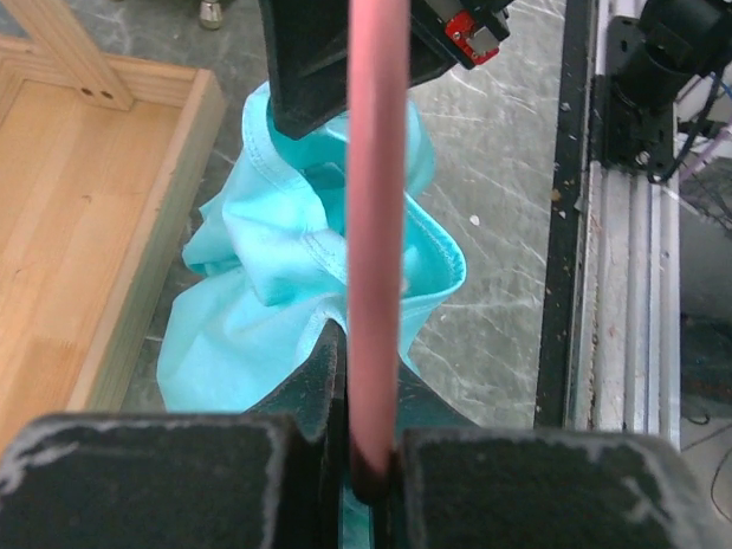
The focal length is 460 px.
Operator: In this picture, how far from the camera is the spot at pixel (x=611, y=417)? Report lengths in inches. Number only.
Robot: 15.5
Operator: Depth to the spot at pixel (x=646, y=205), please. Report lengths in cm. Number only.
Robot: 46.0
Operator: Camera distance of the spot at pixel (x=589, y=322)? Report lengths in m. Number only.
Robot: 0.423
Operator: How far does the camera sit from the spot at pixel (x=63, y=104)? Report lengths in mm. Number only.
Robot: 482
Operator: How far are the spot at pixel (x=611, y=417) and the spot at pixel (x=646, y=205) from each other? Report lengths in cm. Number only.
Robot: 21.3
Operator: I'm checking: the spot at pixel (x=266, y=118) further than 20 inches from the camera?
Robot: nope
